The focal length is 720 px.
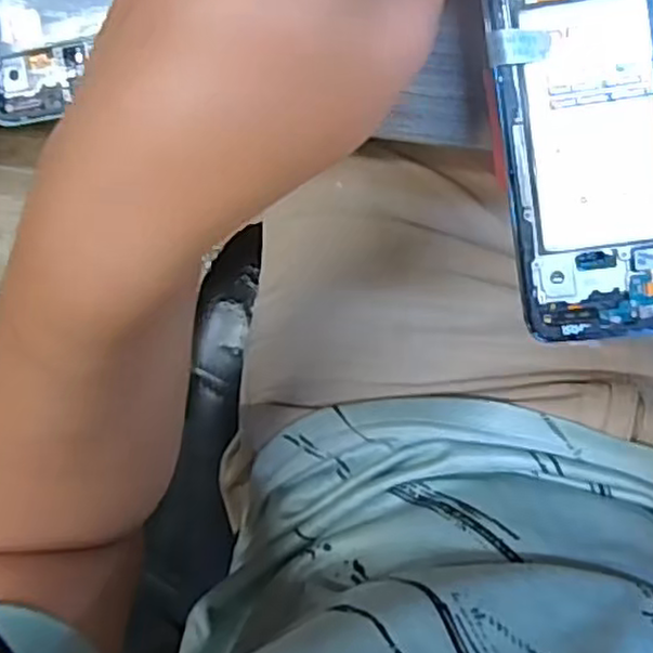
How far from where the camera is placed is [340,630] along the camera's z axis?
282 millimetres

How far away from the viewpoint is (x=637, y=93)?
0.634 ft

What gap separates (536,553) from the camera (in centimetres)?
33.9

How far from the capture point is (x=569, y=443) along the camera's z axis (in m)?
0.382

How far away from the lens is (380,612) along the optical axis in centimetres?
29.1

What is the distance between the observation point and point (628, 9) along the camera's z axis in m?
0.188

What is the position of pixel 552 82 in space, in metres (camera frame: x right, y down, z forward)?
(0.066, -0.071, 0.197)

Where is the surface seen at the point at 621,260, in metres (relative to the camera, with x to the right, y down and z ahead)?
(0.089, -0.021, 0.211)

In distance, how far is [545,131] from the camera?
20.2 cm

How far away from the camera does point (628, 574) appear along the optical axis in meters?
0.327

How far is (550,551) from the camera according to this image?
1.115ft
